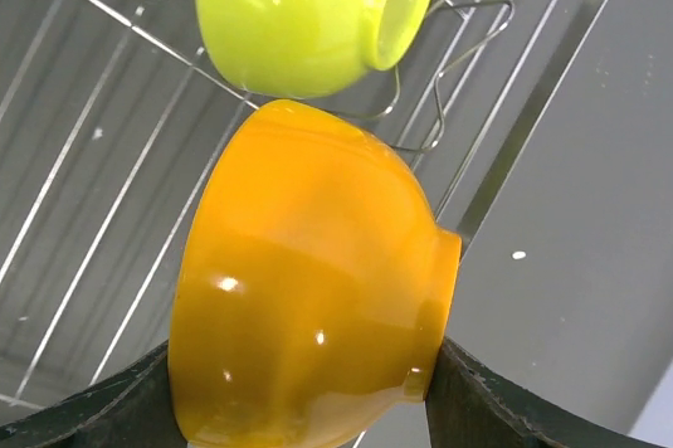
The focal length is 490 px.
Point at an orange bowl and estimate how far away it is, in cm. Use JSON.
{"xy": [318, 269], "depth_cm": 10.9}
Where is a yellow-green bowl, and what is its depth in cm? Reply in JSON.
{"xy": [288, 30], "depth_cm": 17.7}
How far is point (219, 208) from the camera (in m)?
0.107
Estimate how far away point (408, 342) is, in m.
0.121
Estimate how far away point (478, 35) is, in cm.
31.3
